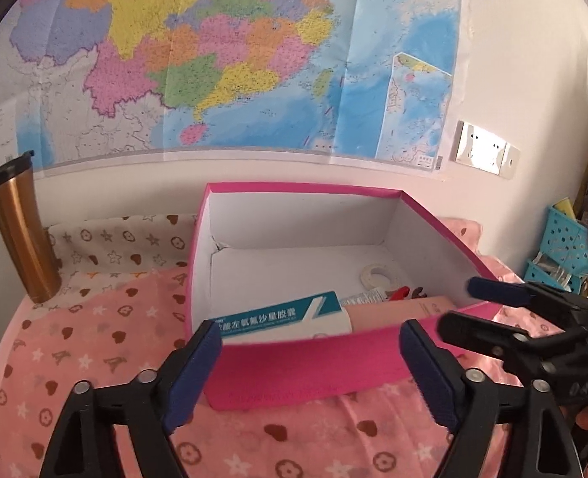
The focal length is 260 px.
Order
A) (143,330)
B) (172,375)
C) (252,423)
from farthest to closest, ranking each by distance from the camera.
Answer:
(143,330), (252,423), (172,375)

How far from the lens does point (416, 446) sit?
15.3 cm

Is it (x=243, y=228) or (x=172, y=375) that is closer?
(x=172, y=375)

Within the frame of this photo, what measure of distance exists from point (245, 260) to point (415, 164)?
0.326 metres

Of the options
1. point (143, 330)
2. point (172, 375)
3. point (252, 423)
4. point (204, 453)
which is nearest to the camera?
point (172, 375)

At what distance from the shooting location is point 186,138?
0.313 meters

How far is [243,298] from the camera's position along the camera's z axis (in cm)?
29.6

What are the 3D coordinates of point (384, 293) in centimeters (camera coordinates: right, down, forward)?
(11.9, 7.1, 32.0)

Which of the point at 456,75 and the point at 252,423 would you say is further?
the point at 456,75

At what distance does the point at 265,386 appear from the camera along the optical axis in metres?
0.162

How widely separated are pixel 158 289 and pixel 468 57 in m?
0.635

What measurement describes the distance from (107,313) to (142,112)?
26.2 centimetres

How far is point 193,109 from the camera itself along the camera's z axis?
29.5 centimetres

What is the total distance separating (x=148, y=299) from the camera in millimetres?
278

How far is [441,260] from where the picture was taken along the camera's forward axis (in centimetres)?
29.8

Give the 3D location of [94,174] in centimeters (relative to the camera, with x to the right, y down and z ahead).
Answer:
(-30.2, -10.2, 29.6)

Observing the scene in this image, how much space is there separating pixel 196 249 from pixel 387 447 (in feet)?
0.779

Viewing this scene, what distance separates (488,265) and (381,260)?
27.4cm

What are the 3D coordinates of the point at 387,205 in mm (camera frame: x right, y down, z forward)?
(146, -53, 386)

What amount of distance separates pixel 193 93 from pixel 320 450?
41.2 centimetres

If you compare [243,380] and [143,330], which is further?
[143,330]

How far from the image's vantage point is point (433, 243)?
31.4cm

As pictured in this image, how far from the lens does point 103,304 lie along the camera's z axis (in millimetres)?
254
